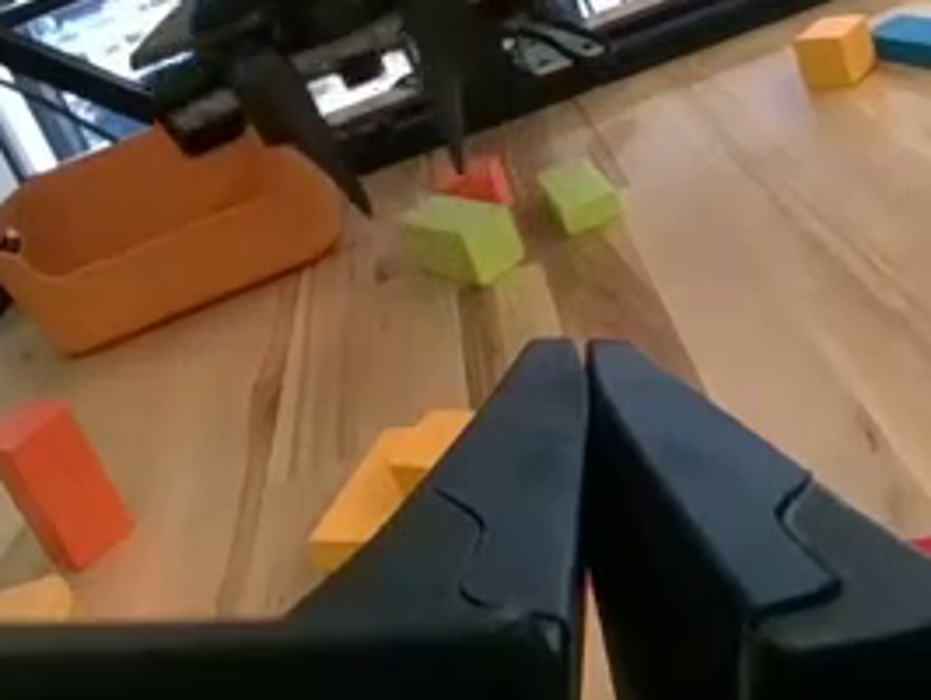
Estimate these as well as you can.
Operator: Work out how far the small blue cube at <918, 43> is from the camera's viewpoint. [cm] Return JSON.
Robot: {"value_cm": 60.1}
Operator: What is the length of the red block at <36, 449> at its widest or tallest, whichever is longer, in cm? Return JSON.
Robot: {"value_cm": 6.3}
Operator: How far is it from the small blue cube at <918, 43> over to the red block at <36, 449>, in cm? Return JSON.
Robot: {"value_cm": 46.8}
